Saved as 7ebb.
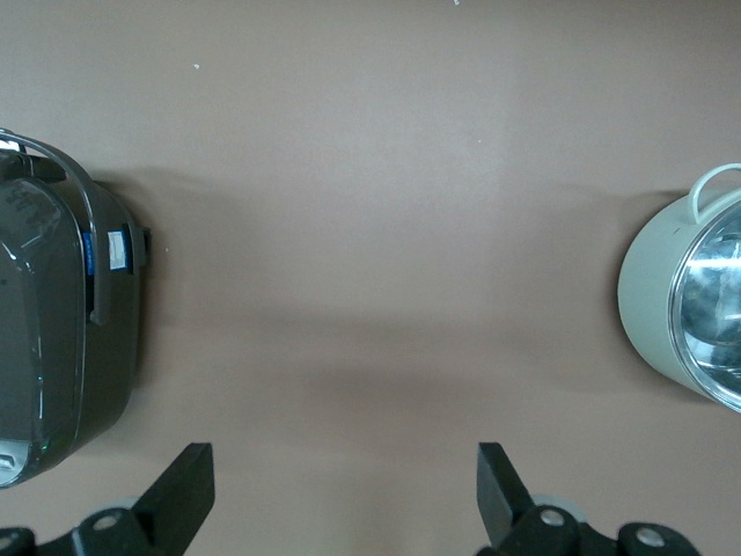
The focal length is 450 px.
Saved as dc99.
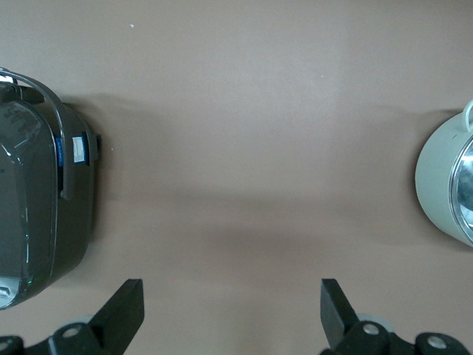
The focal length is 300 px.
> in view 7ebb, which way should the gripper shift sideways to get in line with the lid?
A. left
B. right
A.
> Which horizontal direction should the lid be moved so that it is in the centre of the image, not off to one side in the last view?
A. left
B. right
B.
